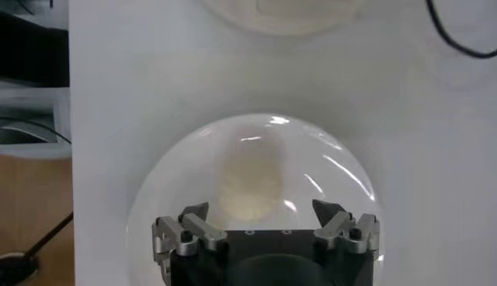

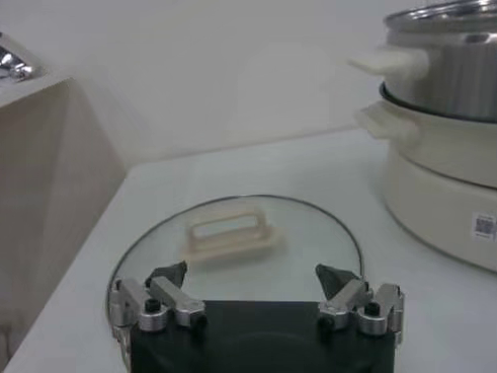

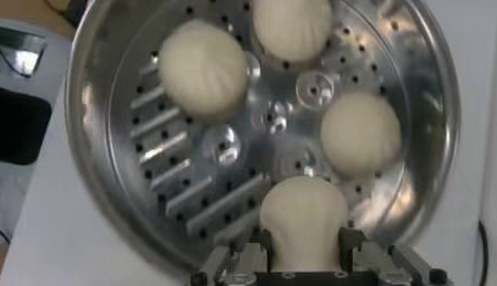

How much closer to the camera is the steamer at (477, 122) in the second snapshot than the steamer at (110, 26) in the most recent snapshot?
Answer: 40 millimeters
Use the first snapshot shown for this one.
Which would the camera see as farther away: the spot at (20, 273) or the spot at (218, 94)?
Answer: The spot at (20, 273)
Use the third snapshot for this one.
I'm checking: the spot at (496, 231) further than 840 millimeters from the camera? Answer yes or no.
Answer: No
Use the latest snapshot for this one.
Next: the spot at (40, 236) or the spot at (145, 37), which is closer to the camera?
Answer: The spot at (145, 37)
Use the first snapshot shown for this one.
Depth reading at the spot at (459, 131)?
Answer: 359 millimeters
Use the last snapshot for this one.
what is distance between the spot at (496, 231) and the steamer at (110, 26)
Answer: 535 millimeters
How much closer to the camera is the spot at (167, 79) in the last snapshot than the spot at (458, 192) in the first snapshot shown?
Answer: 52 millimeters
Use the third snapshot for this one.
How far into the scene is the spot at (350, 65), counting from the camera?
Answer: 340 millimeters
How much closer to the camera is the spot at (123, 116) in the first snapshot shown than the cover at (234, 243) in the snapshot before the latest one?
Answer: 53 millimeters
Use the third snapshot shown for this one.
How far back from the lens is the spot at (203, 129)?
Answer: 332 millimeters
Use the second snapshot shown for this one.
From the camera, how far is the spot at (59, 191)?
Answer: 746 millimeters
